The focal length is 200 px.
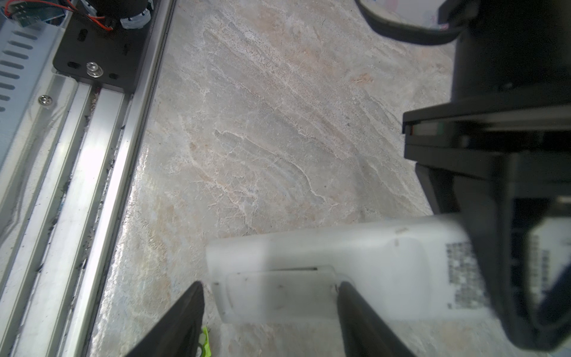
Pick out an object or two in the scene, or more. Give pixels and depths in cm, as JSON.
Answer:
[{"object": "remote control", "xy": [340, 256], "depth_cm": 9.9}, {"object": "closed battery cover", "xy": [278, 294], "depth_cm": 10.5}]

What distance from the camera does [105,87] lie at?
214 millimetres

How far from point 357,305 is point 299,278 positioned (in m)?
0.033

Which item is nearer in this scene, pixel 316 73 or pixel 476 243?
pixel 476 243

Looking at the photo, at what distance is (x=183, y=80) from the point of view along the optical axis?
0.246 metres

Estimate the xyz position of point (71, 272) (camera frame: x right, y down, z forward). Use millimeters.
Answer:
(-173, 76, 174)

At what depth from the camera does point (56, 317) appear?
16.4 cm

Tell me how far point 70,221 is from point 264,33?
12.76 inches

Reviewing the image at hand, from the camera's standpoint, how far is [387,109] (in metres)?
0.362

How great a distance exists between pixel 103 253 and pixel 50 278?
1.52 inches

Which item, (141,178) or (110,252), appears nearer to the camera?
(110,252)

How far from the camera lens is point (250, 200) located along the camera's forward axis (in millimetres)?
240

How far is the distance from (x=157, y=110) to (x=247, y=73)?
127 mm

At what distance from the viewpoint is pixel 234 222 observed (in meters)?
0.228

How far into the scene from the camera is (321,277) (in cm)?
10.1

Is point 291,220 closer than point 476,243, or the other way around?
point 476,243

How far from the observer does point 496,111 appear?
68 millimetres

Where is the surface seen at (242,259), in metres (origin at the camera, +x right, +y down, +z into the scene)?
(-0.015, 0.041, 0.109)
